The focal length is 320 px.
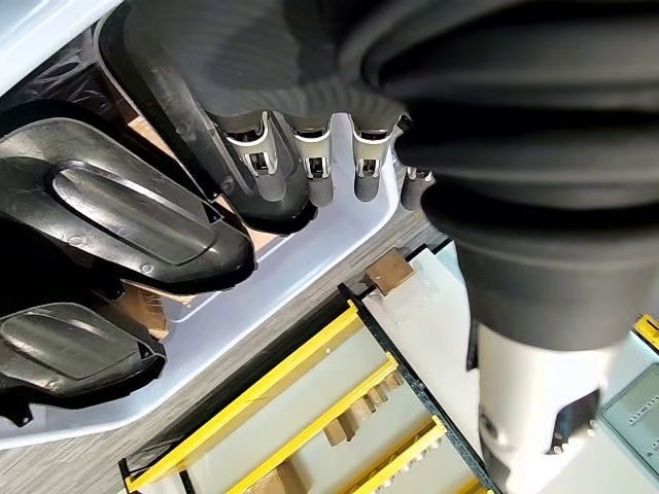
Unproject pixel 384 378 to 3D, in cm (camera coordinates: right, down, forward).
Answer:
(19.8, 45.8, 132.1)

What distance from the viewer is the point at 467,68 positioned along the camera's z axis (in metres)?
0.048

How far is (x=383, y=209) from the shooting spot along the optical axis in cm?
43.9

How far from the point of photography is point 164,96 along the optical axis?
27.8 cm

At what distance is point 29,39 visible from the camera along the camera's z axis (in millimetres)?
160

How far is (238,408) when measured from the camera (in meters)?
1.295

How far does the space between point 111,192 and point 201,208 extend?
8.2 cm

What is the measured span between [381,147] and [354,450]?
1.418 meters

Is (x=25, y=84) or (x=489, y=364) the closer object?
(x=489, y=364)

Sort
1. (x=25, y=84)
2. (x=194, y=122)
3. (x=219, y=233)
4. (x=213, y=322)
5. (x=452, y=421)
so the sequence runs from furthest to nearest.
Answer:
1. (x=452, y=421)
2. (x=213, y=322)
3. (x=219, y=233)
4. (x=194, y=122)
5. (x=25, y=84)

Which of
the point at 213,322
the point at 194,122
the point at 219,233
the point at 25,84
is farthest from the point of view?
the point at 213,322

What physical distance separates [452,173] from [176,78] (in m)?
0.300

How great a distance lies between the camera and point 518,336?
65mm

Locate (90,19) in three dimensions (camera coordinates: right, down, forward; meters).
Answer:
(-0.131, -0.132, 0.171)

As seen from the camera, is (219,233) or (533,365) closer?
(533,365)

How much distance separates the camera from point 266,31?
66 millimetres

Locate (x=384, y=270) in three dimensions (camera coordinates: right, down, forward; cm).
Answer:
(21.7, 1.8, 144.5)

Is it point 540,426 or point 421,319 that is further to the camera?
point 421,319

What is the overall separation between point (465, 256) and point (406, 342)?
4.728 ft

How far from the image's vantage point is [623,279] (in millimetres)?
51

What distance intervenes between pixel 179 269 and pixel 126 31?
249 millimetres

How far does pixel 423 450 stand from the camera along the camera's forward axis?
1207 millimetres

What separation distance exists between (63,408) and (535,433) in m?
0.475
